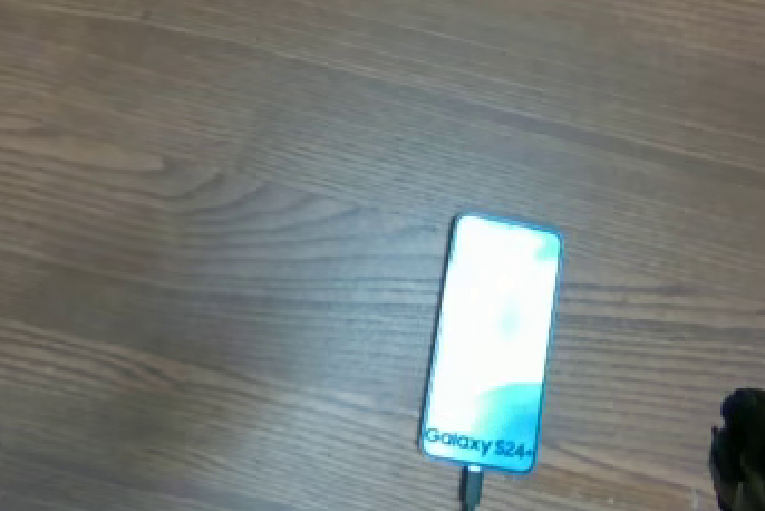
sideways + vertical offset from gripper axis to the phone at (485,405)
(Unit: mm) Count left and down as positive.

(-100, 266)

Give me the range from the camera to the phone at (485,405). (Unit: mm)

465

